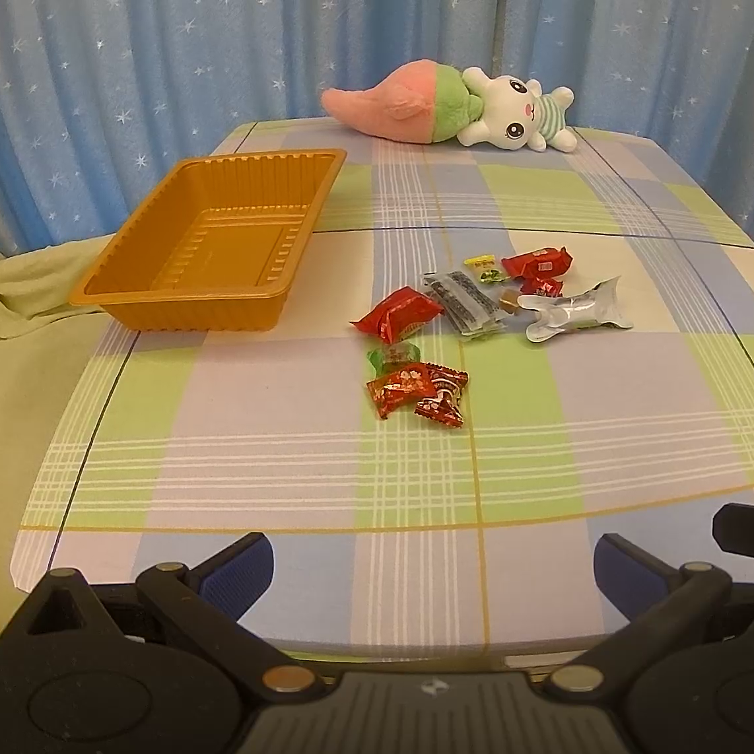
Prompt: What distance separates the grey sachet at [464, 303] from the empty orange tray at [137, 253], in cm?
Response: Looks like 33 cm.

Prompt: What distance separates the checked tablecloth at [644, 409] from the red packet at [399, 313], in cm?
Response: Looks like 21 cm.

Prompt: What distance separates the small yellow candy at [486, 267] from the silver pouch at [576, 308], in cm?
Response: Looks like 10 cm.

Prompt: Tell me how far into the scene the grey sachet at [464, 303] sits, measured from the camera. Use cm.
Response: Approximately 40 cm.

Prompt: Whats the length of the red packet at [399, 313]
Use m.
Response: About 0.05 m, I think.

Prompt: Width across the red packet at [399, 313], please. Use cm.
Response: 4 cm or so.

